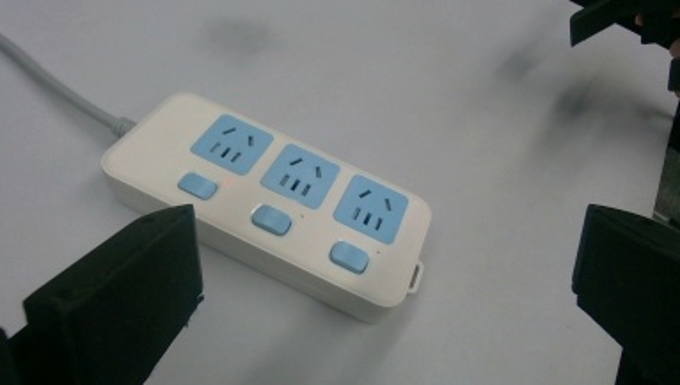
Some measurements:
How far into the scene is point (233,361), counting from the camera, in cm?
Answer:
That's 18.0 centimetres.
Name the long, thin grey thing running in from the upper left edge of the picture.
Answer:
It is an electrical cable.
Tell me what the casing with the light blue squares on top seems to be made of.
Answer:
It seems to be made of hard white plastic.
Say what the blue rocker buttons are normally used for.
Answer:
They are normally used to switch the power on and off.
